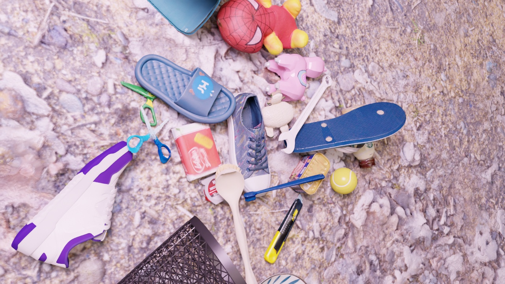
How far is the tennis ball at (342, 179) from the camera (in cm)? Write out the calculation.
Opposite edges: (329, 180), (357, 180)
True size across the line of sight ≈ 6.8 cm
Size in pixels = 357 − 329 = 28 px
Focal length ≈ 360 px
Distance from the camera = focal length × true size ÷ size in pixels = 360 × 6.8 ÷ 28 = 87.4 cm
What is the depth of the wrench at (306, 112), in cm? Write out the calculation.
Opposite edges: (326, 74), (282, 151)
True size across the line of sight ≈ 21.1 cm
Size in pixels = √((326 − 282)² + (151 − 74)²) = 89 px
Distance from the camera = focal length × true size ÷ size in pixels = 360 × 21.1 ÷ 89 = 85.3 cm
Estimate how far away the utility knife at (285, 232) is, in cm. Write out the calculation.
Opposite edges: (301, 195), (267, 262)
True size across the line of sight ≈ 17.2 cm
Size in pixels = √((301 − 267)² + (262 − 195)²) = 75 px
Distance from the camera = focal length × true size ÷ size in pixels = 360 × 17.2 ÷ 75 = 82.6 cm
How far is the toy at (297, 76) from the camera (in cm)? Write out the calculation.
Opposite edges: (264, 65), (324, 65)
True size across the line of sight ≈ 14.2 cm
Size in pixels = 324 − 264 = 60 px
Distance from the camera = focal length × true size ÷ size in pixels = 360 × 14.2 ÷ 60 = 85.2 cm
